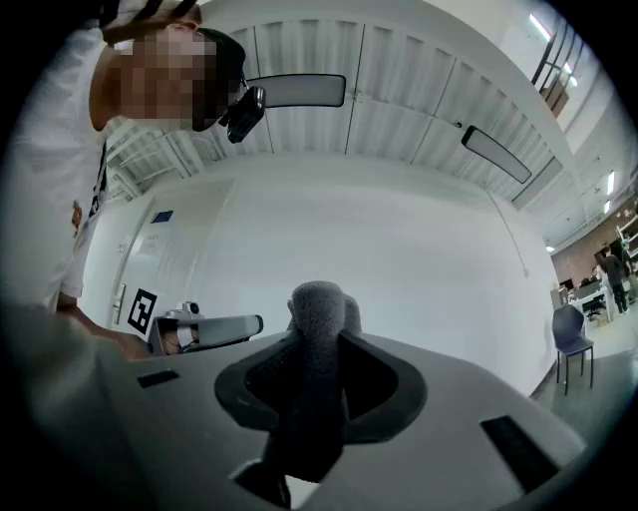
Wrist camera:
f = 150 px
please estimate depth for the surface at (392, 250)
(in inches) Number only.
32.3

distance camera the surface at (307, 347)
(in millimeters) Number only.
95

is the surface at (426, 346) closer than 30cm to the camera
no

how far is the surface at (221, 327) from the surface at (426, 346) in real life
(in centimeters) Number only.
88.7

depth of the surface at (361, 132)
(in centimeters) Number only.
106.3

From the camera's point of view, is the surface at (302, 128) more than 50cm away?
yes

